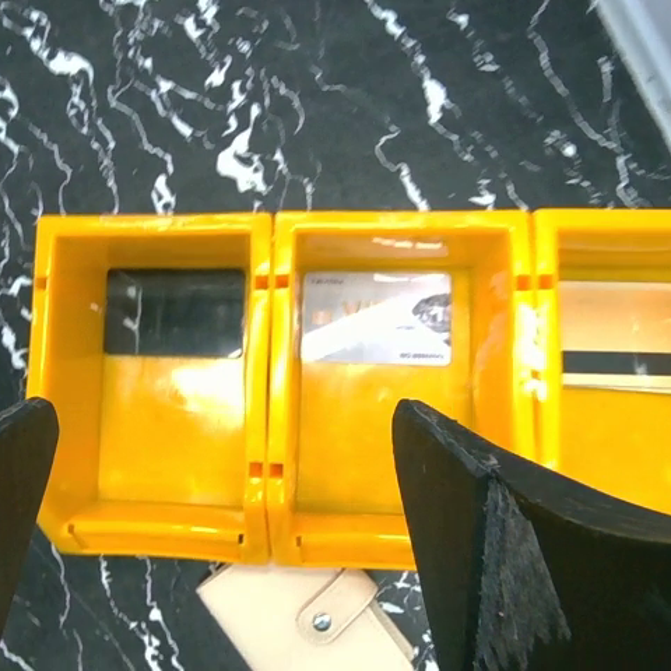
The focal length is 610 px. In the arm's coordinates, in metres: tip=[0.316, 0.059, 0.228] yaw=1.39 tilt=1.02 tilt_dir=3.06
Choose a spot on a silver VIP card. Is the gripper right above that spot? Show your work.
Silver VIP card: pixel (375, 313)
Going straight down, the gripper lands at: (275, 418)
Error right in the picture ≈ 0.052 m
Error up in the picture ≈ 0.061 m
Picture right, in the arm's axes = (cos(yaw), sin(yaw)) = (cos(1.39), sin(1.39)) = (0.180, 0.984)
Picture up, in the arm's axes = (-sin(yaw), cos(yaw)) = (-0.984, 0.180)
Move = error right · picture right + error up · picture up = 0.052 · (0.180, 0.984) + 0.061 · (-0.984, 0.180) = (-0.051, 0.062) m
New position = tip + move = (0.316, 0.059) + (-0.051, 0.062) = (0.265, 0.121) m
Distance to move = √((-0.051)² + 0.062²) = 0.080 m
Lined up (within 0.02 m)? 0.080 ≥ 0.02, so no
